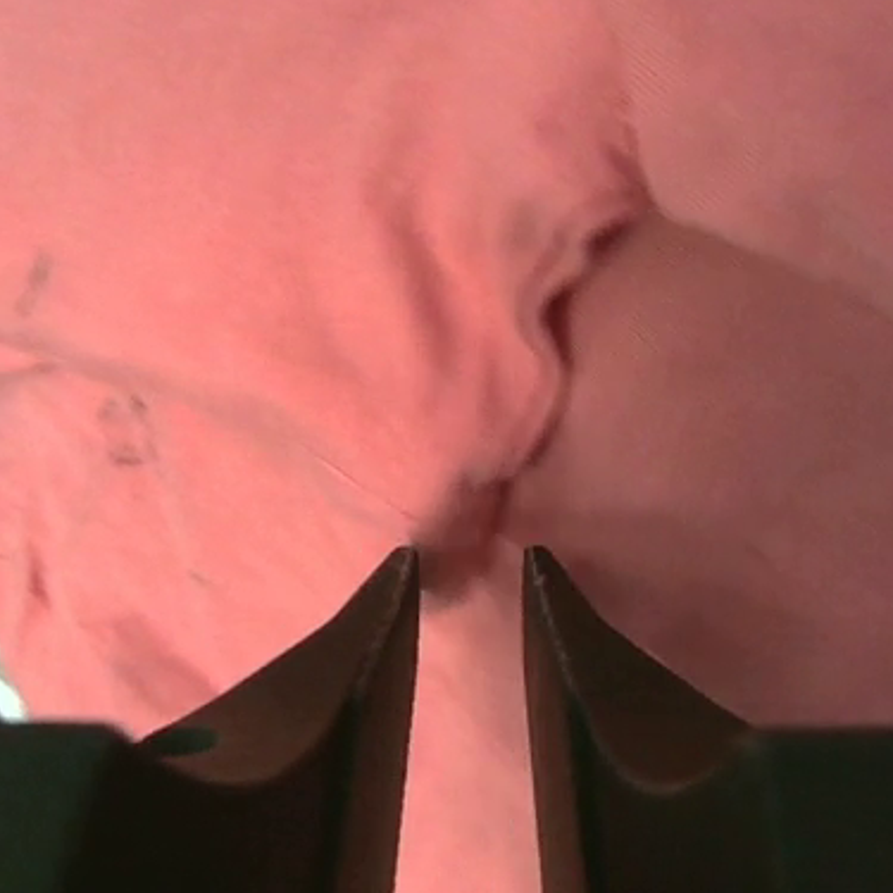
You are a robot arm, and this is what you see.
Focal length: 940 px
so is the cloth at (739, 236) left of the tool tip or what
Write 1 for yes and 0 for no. 0
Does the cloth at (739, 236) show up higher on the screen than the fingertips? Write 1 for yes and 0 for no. 1.
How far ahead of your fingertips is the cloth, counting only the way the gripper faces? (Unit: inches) 0.5 inches more.
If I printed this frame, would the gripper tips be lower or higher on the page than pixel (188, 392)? The gripper tips are lower in the frame.
